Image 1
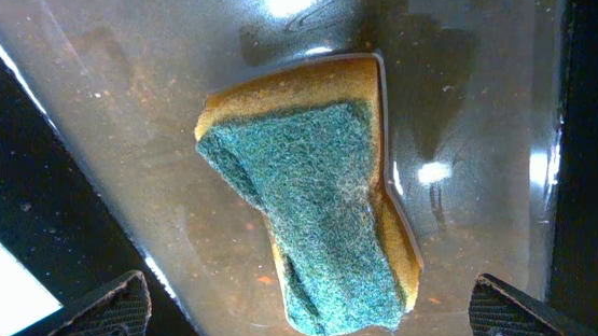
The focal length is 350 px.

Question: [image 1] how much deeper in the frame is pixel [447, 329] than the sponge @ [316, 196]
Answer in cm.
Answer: ~6.6 cm.

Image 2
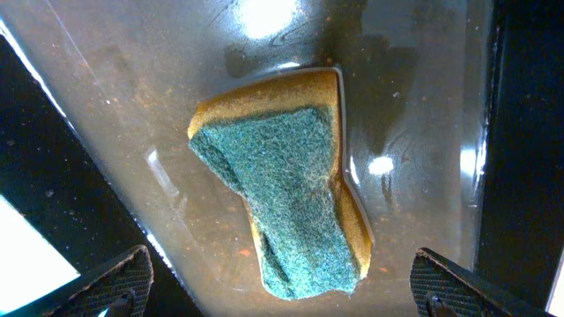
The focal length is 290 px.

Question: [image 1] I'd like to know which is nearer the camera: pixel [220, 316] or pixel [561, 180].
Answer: Pixel [561, 180].

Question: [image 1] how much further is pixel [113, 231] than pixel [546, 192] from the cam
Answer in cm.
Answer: ~3.5 cm.

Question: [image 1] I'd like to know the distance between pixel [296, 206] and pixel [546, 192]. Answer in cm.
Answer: ~8.7 cm.

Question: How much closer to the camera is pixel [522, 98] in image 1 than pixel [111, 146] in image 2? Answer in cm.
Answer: 3.0 cm.

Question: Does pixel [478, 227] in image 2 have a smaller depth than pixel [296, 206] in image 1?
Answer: No.

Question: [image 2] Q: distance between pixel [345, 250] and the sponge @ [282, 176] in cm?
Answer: ~4.6 cm.

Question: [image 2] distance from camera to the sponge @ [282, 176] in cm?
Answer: ~9.8 cm.

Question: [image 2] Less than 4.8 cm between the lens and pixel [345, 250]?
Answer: No.

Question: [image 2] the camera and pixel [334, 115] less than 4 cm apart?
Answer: No.

